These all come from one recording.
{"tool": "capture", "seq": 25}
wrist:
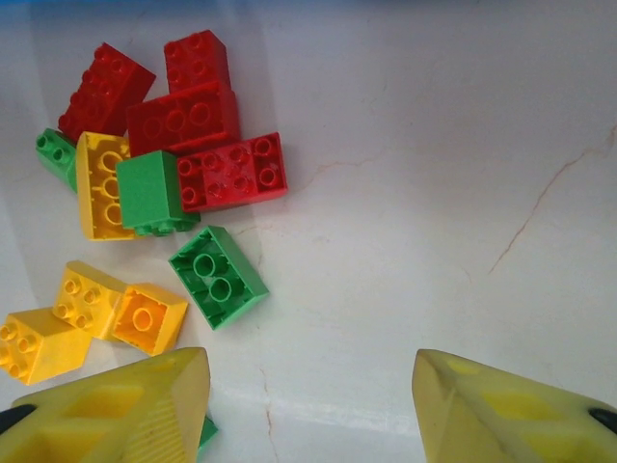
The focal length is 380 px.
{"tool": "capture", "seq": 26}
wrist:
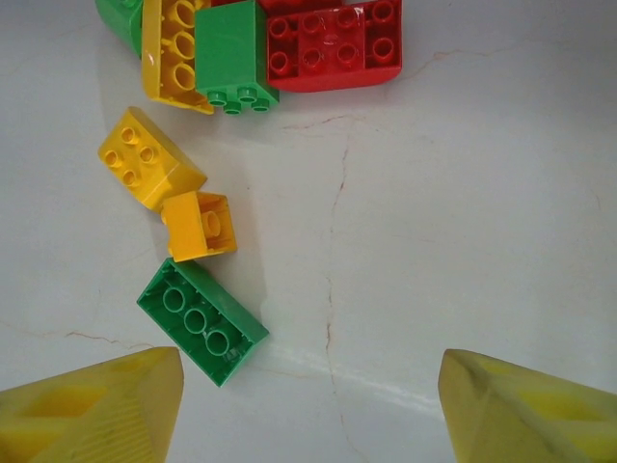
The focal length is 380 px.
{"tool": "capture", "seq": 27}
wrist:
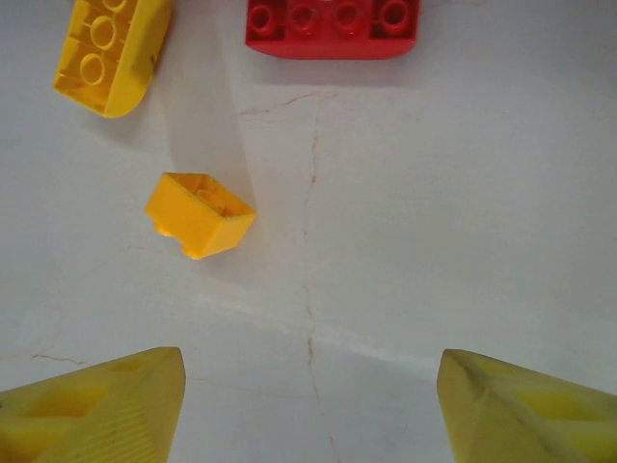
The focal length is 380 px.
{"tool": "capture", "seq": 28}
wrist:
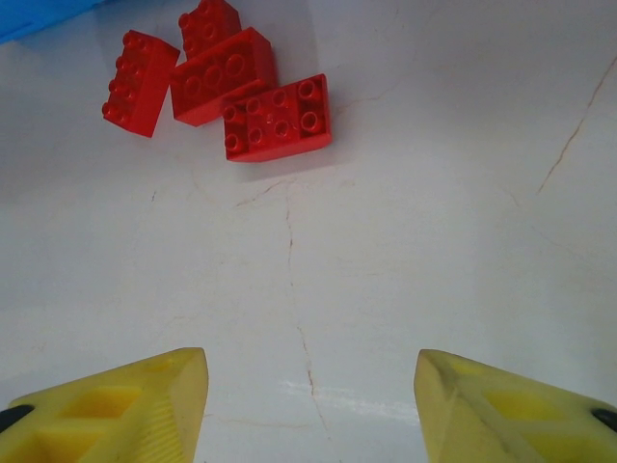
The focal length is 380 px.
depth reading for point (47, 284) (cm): 32.4
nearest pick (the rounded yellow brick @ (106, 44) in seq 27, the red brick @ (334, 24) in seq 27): red brick
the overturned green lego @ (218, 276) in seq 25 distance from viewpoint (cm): 20.4
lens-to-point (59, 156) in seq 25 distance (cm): 22.8
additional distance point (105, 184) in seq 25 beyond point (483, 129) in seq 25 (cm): 3.2
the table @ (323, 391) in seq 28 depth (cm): 20.1
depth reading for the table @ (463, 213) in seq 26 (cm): 17.6
